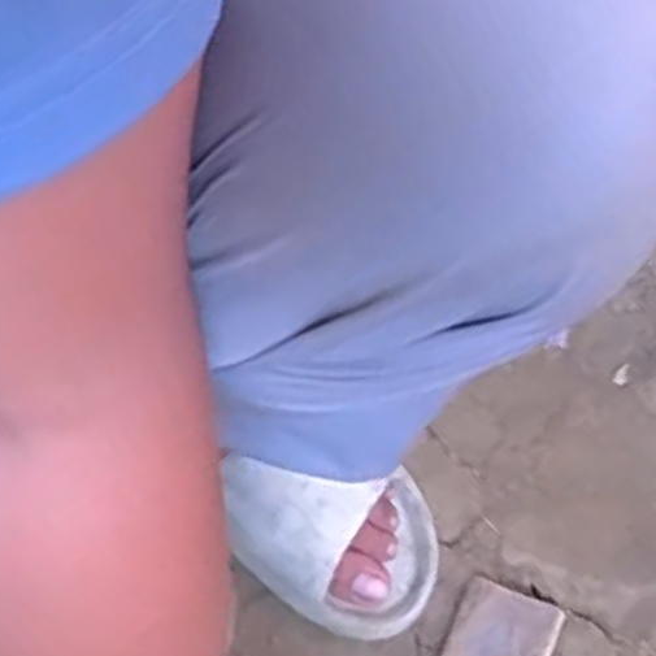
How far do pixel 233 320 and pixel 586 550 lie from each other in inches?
19.39

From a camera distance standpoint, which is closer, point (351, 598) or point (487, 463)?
point (351, 598)

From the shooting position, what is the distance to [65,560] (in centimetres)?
25.2

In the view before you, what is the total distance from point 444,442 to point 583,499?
0.338ft

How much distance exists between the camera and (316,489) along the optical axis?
0.62 m

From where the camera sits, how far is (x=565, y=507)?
69.1 centimetres

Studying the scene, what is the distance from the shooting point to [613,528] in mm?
687

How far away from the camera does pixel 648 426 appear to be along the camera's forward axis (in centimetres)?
71.3

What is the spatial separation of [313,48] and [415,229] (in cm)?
4.6

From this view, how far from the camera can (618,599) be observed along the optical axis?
669 millimetres

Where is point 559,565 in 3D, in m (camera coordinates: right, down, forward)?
(0.157, 0.161, 0.677)

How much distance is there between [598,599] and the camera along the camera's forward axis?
66.8 cm

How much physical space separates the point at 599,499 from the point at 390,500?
0.15 metres

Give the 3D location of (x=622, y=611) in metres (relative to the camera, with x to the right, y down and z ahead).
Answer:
(0.196, 0.189, 0.666)

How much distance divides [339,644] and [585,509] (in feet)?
0.63

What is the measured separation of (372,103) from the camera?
0.721 ft

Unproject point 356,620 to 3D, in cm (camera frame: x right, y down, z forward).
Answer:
(1.8, 18.5, 63.0)

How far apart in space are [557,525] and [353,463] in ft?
0.79

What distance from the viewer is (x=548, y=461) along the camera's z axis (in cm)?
70.0
